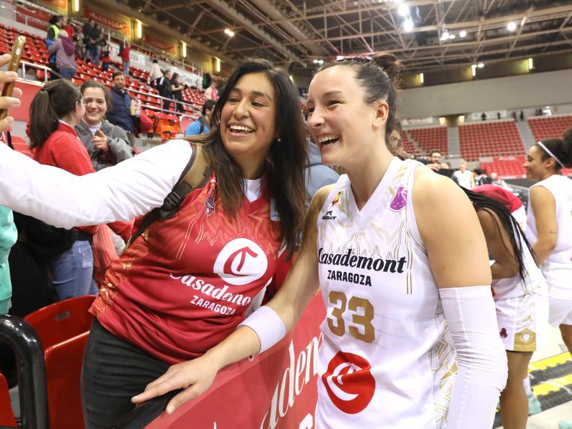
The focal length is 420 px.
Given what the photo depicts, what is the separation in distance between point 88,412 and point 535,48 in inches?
1157

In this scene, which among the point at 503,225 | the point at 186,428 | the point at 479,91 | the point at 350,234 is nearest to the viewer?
the point at 186,428

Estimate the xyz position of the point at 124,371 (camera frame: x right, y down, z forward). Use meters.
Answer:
(-0.48, 0.47, 1.24)

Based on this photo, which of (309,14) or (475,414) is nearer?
(475,414)

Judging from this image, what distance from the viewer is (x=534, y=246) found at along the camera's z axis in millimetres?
2618

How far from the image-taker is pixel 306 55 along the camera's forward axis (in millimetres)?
22193

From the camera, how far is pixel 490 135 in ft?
89.1

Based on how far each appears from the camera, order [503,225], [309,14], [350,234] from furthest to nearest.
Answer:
[309,14] → [503,225] → [350,234]

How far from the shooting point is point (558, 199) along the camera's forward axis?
2617 millimetres

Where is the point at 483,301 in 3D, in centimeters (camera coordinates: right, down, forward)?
(46, 20, 101)

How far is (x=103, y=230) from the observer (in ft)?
7.89

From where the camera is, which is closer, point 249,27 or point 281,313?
point 281,313

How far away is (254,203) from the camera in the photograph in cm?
137

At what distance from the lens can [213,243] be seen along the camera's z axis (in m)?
1.22

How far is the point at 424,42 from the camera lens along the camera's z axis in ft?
68.6

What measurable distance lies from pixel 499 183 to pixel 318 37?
11.8 meters

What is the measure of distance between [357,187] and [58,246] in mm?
1421

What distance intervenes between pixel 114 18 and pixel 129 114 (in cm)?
1380

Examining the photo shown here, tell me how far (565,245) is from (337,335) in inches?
85.1

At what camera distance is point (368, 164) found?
1201 millimetres

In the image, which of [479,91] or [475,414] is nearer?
[475,414]

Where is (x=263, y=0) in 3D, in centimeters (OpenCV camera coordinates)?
(-80, -747, 1469)

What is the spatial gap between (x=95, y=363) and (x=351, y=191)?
92 centimetres
